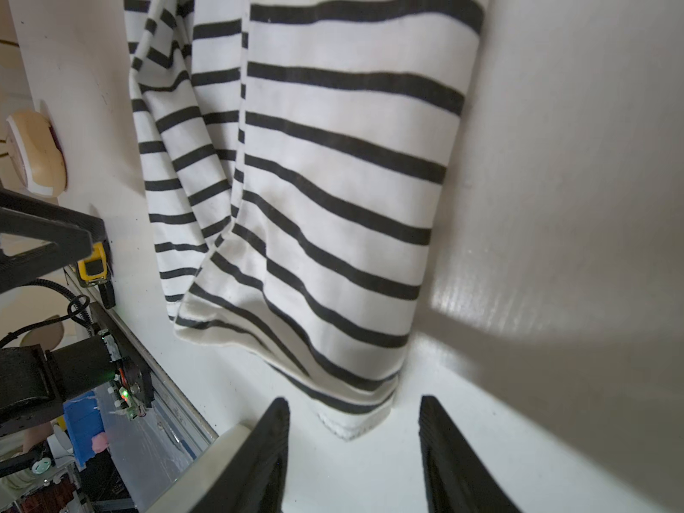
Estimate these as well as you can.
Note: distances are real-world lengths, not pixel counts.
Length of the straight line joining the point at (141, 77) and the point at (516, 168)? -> around 0.167 m
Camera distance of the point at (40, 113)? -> around 0.446 m
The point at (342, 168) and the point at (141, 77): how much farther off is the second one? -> around 0.046 m
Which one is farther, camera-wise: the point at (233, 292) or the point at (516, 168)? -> the point at (233, 292)
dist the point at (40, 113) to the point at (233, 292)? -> around 0.548 m
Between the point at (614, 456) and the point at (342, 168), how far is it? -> around 0.113 m
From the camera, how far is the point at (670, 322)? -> around 0.068 m
